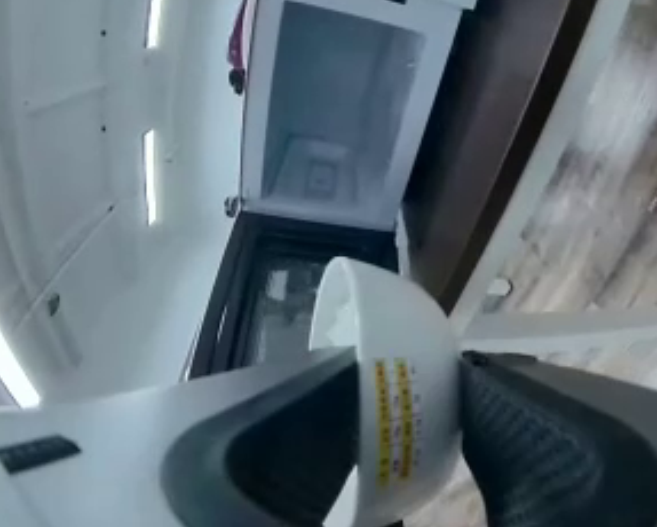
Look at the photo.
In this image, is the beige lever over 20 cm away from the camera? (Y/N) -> no beige lever in view
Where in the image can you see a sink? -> not in the image
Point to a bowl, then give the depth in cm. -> (392, 376), 10 cm
